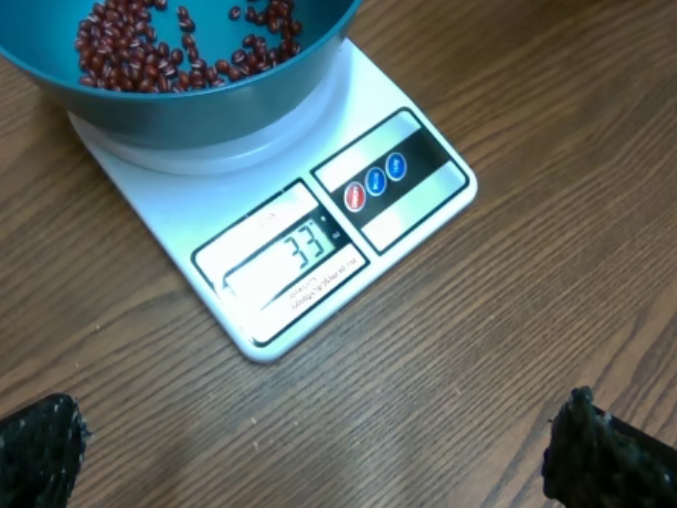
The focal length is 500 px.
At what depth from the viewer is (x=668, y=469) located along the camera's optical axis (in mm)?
68

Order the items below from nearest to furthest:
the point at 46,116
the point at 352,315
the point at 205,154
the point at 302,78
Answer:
the point at 302,78, the point at 205,154, the point at 352,315, the point at 46,116

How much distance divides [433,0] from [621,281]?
212 mm

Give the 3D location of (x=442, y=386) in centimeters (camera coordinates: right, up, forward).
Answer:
(5.0, -6.4, 24.0)

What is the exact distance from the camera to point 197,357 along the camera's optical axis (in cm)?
23.4

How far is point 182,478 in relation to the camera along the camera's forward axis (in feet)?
0.71

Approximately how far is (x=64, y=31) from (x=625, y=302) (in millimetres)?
316

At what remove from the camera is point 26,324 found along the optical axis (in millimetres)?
232

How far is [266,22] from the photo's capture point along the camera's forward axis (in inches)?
9.99

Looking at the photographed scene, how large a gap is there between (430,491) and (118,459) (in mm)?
140

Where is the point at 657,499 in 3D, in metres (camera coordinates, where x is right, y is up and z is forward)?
(0.044, -0.034, 0.069)

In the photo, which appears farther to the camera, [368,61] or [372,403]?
[368,61]

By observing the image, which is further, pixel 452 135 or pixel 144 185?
pixel 452 135

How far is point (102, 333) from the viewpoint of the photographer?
0.768 feet

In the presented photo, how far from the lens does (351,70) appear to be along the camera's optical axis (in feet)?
0.89

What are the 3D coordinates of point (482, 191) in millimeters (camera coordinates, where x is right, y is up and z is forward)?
(81, 35, 280)

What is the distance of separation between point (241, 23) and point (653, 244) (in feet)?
0.83

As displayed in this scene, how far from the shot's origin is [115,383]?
227 mm

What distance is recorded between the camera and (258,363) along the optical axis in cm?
23.6

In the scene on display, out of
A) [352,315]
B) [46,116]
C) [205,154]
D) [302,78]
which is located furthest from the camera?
[46,116]

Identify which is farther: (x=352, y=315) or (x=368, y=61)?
(x=368, y=61)

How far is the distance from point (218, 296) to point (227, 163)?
0.06 m

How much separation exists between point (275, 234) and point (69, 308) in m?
0.11
